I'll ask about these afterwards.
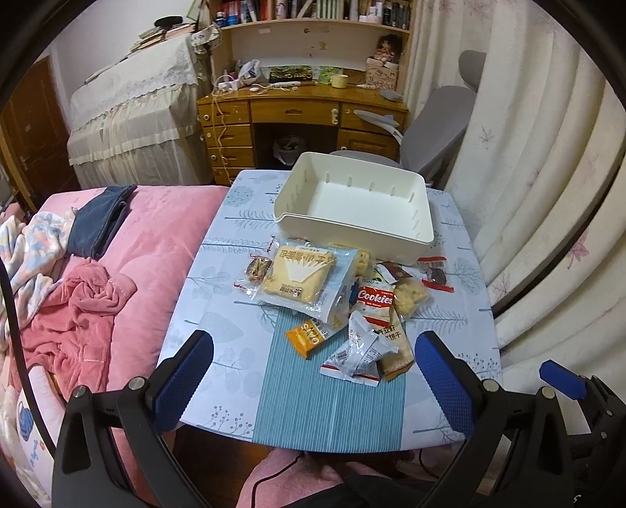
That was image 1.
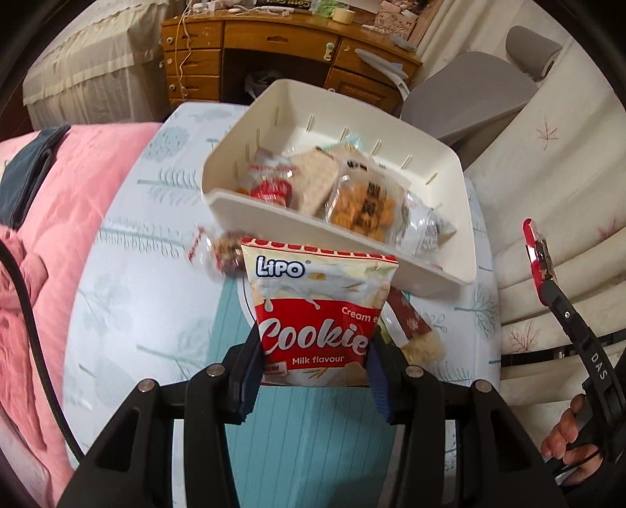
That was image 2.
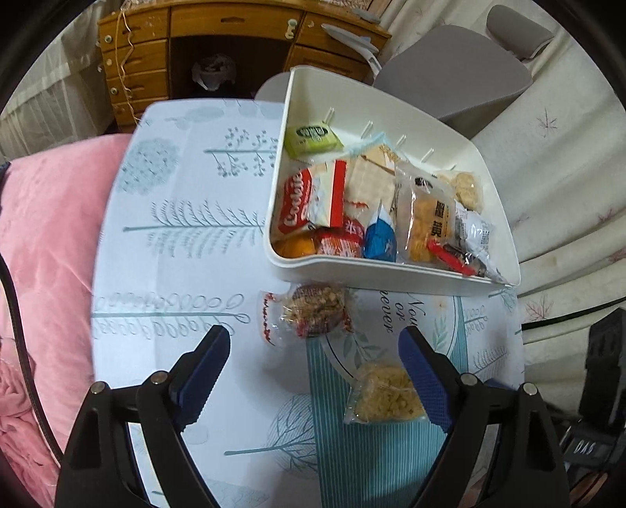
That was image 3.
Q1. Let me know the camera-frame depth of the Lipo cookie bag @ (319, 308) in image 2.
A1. 9.5cm

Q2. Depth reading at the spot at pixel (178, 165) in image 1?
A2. 132.2cm

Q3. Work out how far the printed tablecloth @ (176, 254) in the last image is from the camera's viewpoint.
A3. 19.8cm

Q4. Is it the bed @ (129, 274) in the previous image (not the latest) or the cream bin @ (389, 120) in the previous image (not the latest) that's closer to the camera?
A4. the bed

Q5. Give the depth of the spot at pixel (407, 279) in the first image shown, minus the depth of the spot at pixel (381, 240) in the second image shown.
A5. 15.7cm

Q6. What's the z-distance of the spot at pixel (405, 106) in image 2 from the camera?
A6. 72.6cm

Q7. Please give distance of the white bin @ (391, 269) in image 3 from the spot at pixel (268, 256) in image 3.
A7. 8.5cm

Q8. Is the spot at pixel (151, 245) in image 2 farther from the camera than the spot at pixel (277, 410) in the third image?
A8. yes

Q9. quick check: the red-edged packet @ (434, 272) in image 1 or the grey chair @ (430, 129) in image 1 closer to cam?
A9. the red-edged packet

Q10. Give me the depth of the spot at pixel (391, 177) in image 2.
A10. 27.9cm

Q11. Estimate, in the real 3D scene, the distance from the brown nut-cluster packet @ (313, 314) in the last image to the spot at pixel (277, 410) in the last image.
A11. 9.5cm

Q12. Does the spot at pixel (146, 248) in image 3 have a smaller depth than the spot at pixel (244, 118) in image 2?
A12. yes

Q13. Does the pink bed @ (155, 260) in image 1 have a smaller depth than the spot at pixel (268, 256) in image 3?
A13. no

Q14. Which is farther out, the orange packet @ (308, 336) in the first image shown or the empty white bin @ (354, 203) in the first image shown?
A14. the empty white bin

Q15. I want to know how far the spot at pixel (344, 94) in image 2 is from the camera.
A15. 88.4cm

